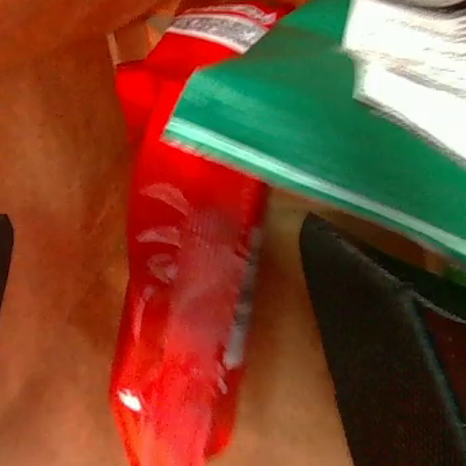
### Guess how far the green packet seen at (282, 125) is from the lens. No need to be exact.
11 centimetres.

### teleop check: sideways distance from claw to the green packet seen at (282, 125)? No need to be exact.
3 centimetres right.

